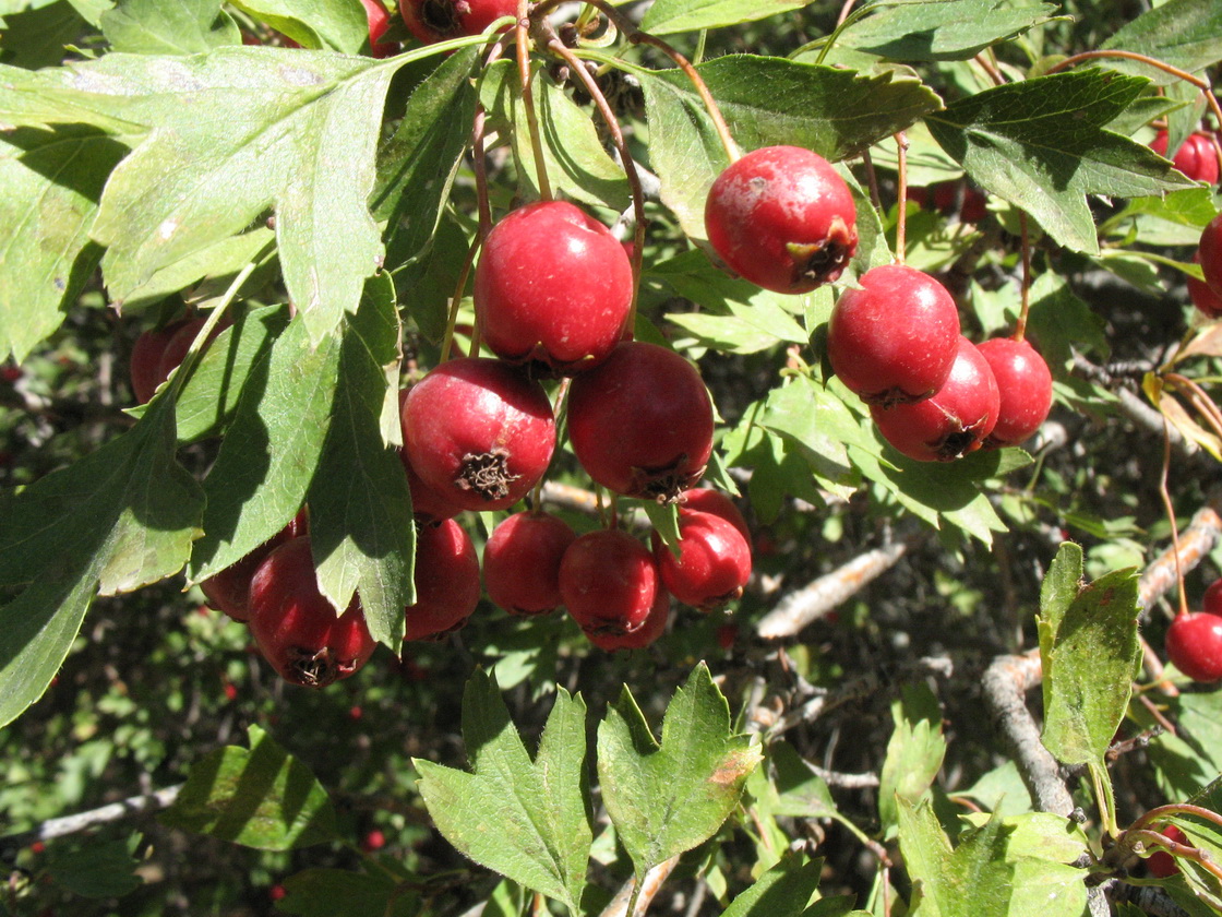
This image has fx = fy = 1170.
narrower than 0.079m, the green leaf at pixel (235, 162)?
Yes
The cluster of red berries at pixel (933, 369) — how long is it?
In real life, the cluster of red berries at pixel (933, 369) is about 0.023m long.
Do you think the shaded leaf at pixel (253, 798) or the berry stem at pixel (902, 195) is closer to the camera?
Comparing the shaded leaf at pixel (253, 798) with the berry stem at pixel (902, 195), the nearer to the camera is the berry stem.
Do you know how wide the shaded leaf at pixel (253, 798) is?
From the image, the width of the shaded leaf at pixel (253, 798) is estimated at 0.020m.
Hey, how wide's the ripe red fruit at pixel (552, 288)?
The breadth of the ripe red fruit at pixel (552, 288) is about 0.014m.
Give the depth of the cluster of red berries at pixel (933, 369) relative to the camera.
The depth of the cluster of red berries at pixel (933, 369) is 0.110m.
